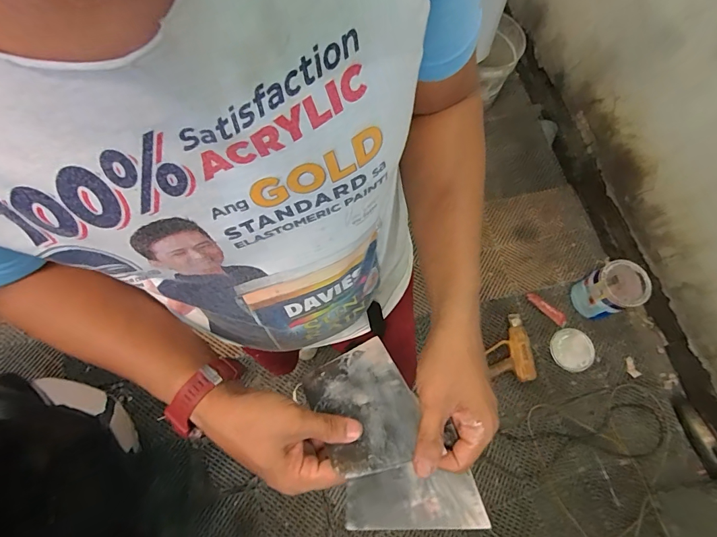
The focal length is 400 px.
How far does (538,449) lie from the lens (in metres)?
1.358

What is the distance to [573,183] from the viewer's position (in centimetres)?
196.0

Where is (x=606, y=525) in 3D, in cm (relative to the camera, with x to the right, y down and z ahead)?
(79.4, 82.7, 129.3)

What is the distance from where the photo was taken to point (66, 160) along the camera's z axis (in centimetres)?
21.2

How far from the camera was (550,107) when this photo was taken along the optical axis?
2.000 meters

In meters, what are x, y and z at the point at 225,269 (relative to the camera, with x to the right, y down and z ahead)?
(-0.112, 0.001, 0.339)

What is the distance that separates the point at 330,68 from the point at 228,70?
2.15 inches

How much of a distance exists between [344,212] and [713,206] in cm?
165.7

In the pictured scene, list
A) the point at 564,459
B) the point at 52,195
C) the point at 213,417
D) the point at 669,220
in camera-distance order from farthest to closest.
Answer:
the point at 669,220 → the point at 564,459 → the point at 213,417 → the point at 52,195

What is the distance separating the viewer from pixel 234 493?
1.302 meters

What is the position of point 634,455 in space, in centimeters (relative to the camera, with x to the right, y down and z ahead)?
(92.8, 63.1, 135.5)

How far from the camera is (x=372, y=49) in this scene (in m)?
0.228

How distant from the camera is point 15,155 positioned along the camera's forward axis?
20.6 cm

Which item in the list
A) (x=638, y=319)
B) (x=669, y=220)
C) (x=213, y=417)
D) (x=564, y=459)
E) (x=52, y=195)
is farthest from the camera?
(x=638, y=319)

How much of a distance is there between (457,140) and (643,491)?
1529 mm

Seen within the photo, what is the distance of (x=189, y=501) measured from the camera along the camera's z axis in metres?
1.289

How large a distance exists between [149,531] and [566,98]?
2318mm

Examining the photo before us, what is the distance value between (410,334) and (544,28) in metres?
1.861

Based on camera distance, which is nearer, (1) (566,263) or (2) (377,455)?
(2) (377,455)

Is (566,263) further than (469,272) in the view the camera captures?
Yes

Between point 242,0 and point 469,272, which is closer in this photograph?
point 242,0

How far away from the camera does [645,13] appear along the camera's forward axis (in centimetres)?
144.0

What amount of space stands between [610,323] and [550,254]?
327mm
